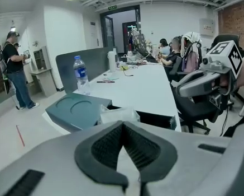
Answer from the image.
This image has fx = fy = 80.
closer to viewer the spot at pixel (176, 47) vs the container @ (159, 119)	The container @ (159, 119).
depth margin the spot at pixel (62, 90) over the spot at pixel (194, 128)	130 cm.
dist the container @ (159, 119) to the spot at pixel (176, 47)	148 cm.
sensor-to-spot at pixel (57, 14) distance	124 cm.
